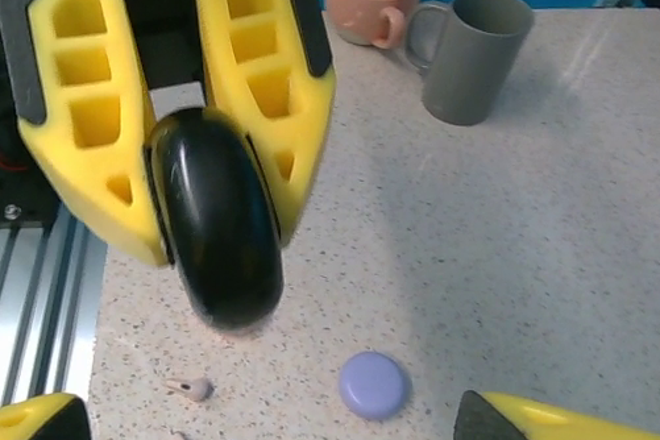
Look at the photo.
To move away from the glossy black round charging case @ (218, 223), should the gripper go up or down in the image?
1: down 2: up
1: down

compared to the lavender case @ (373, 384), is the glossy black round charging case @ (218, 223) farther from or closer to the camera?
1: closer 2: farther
1: closer

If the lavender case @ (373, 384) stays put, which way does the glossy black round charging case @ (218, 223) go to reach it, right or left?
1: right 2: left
1: right

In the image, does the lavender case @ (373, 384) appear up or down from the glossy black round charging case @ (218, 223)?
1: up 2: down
2: down

